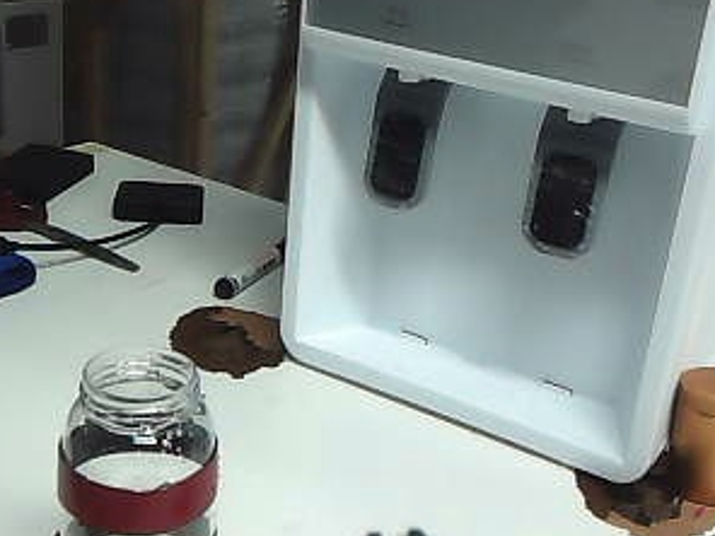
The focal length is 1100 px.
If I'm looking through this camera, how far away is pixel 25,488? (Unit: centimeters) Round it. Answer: Looks like 56cm.
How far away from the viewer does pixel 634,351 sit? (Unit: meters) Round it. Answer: About 0.62m from the camera.
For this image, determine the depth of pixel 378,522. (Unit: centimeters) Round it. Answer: It's 56cm away.
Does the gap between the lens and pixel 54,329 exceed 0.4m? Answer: Yes
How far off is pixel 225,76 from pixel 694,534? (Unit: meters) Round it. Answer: Around 1.99m.
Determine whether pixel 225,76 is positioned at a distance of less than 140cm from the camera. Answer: No
